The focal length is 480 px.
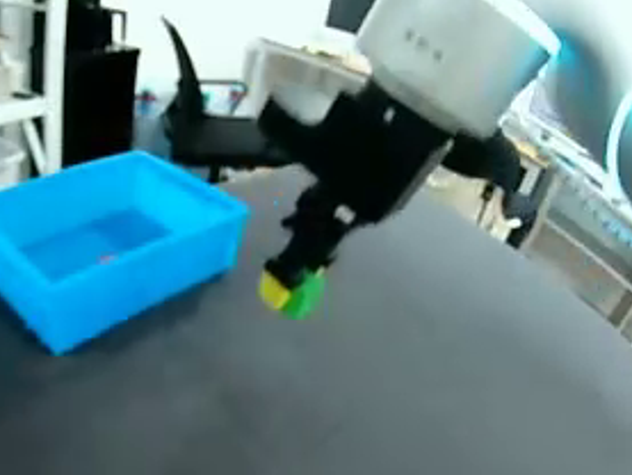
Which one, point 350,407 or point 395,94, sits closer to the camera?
point 395,94

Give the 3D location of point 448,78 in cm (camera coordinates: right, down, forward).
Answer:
(7.0, -8.3, 23.3)

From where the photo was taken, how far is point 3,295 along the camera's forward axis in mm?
351

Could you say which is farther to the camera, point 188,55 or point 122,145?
point 122,145

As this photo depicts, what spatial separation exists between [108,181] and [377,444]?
386mm

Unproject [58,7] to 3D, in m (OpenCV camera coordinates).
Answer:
(-0.709, -0.768, 1.228)

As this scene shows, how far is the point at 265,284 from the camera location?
1.116ft

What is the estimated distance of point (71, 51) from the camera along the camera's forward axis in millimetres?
1576

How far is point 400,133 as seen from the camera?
10.54 inches

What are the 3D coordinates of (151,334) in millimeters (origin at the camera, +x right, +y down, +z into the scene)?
(-138, 80, 381)

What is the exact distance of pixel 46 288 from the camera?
0.297 m

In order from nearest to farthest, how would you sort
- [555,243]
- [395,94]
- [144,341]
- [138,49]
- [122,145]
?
[395,94] < [144,341] < [138,49] < [122,145] < [555,243]

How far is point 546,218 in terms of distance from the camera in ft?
8.600

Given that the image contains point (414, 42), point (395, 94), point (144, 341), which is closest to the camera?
point (414, 42)

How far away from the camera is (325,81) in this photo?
3280 mm

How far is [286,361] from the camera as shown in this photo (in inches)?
16.01

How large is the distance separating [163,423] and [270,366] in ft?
0.371

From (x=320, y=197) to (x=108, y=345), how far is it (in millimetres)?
210

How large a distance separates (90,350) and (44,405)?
0.221 feet

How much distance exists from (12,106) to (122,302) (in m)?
1.236

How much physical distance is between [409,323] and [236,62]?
8.346 ft

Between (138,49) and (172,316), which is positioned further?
(138,49)

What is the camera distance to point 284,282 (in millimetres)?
332
